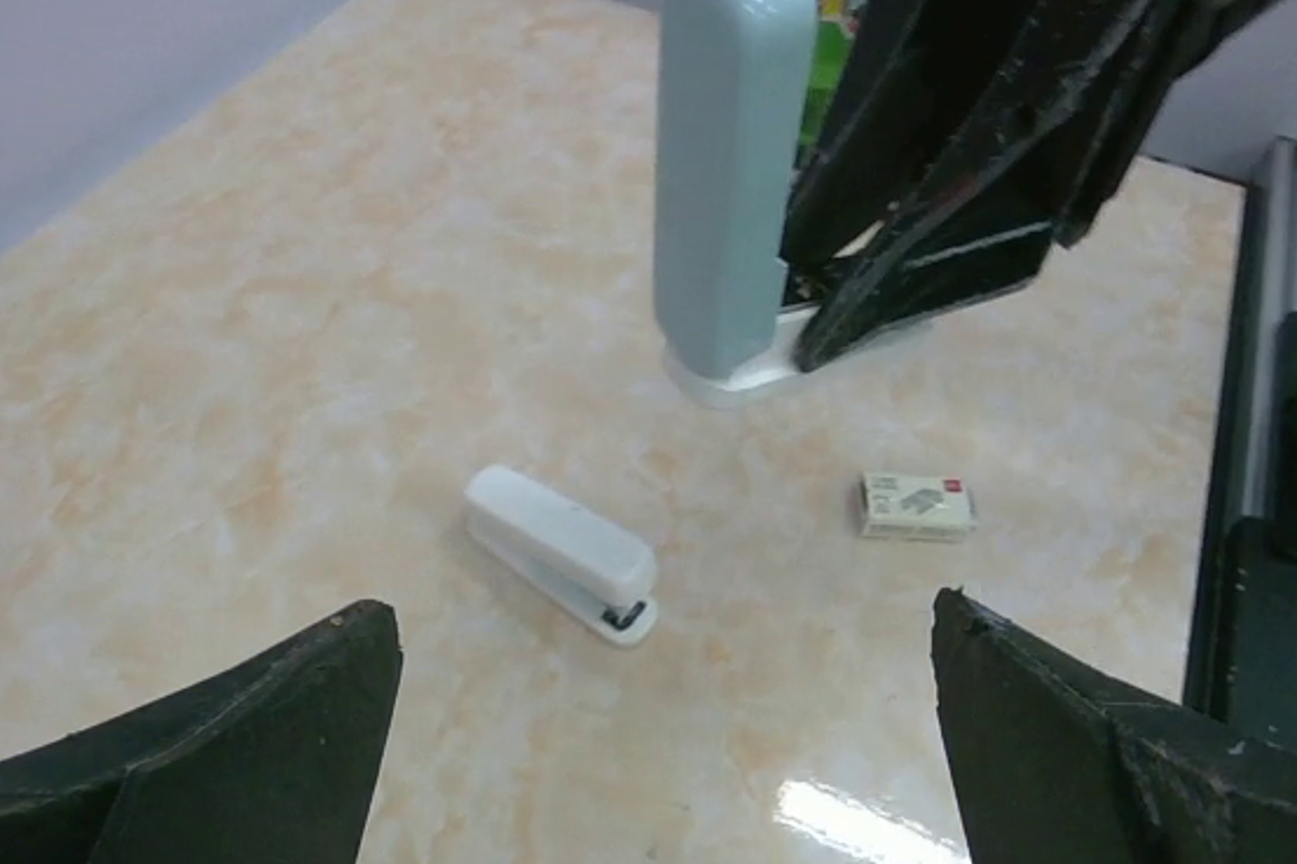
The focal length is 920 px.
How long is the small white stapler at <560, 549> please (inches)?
4.2 inches.
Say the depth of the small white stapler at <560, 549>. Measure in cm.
39.7 centimeters.
